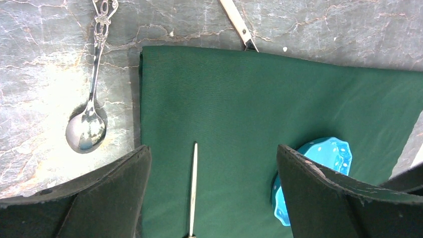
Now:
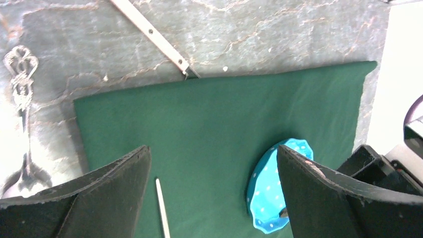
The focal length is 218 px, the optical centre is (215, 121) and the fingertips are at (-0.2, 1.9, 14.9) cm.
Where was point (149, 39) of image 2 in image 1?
[220, 2]
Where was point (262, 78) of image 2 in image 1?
[320, 66]
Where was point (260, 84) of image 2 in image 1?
[316, 72]
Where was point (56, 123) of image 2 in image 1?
[121, 67]
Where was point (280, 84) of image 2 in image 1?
[336, 77]
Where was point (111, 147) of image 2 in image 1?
[163, 100]
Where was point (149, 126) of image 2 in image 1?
[201, 89]
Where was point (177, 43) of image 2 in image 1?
[244, 12]
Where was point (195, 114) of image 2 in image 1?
[246, 88]
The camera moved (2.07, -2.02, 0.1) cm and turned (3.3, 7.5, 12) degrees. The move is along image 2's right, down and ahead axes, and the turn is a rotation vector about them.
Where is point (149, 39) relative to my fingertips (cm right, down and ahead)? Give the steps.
Same point in image 1: (220, 2)
Lens distortion: small
Corrected for the turn = (220, 2) rotated by (-3.3, -7.5, -12) degrees = (169, 21)
Shift in x = 169 - 149 = 20 px
Pixels from centre = 169 - 215 = -46 px
Depth = (focal length · move right - pixels from centre · move ahead) / shift = (218 · 2.07 - (-46) · 0.1) / 20 = (451.26 - (-4.6)) / 20 = 455.86 / 20 = 22.8 cm
Right of the camera = (x - centre x) · depth / focal length = (149 - 215) · 22.8 / 218 = -6.9 cm
Down from the camera = (y - centre y) · depth / focal length = (39 - 121) · 22.8 / 218 = -8.6 cm
From the fingertips = (right, down, depth) - fingertips = (-6.9, -8.6, 22.8) - (-0.2, 1.9, 14.9) = (-6.7, -10.5, 7.9) cm
Is that point where the fingertips would close? no
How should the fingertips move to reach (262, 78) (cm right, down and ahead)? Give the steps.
Same point in image 1: (320, 66)
Lens distortion: small
Corrected for the turn = (320, 66) rotated by (-3.3, -7.5, -12) degrees = (274, 65)
Shift in y = 65 - 78 = -13 px
Pixels from centre = 65 - 121 = -56 px
Depth = (focal length · move down - pixels from centre · move ahead) / shift = (218 · (-2.02) - (-56) · 0.1) / (-13) = (-440.36 - (-5.6)) / (-13) = -434.76 / (-13) = 33.4 cm
Right of the camera = (x - centre x) · depth / focal length = (262 - 215) · 33.4 / 218 = 7.2 cm
Down from the camera = (y - centre y) · depth / focal length = (78 - 121) · 33.4 / 218 = -6.6 cm
From the fingertips = (right, down, depth) - fingertips = (7.2, -6.6, 33.4) - (-0.2, 1.9, 14.9) = (7.4, -8.5, 18.5) cm
Is that point where the fingertips would close? no
